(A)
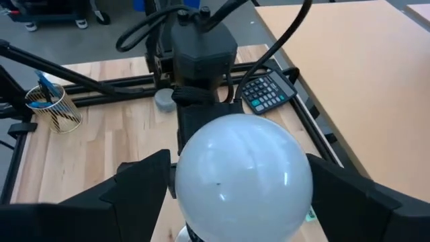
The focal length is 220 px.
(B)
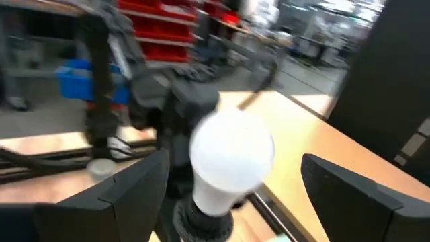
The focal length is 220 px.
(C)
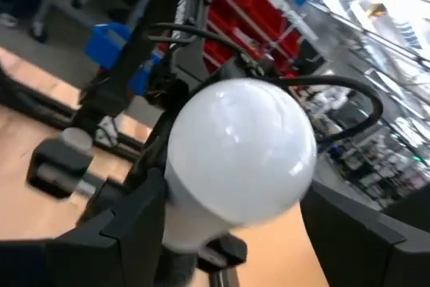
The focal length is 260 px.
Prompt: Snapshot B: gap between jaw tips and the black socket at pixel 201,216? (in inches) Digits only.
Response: 4

